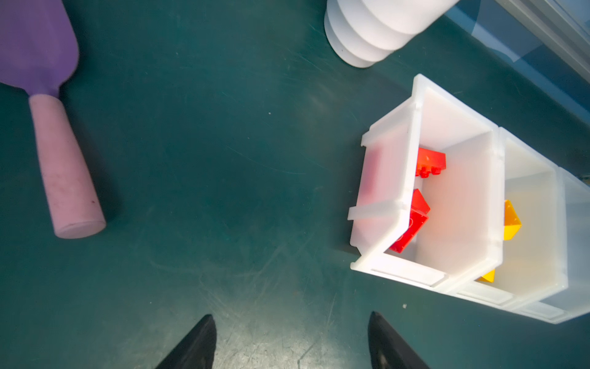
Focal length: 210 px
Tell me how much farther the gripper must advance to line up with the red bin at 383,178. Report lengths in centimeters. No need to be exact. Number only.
13
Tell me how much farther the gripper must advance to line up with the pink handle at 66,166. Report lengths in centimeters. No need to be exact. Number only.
8
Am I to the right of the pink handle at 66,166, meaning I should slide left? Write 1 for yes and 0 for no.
1
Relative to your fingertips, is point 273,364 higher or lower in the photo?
lower
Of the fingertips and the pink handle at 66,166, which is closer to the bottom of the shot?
the fingertips
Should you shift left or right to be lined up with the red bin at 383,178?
right
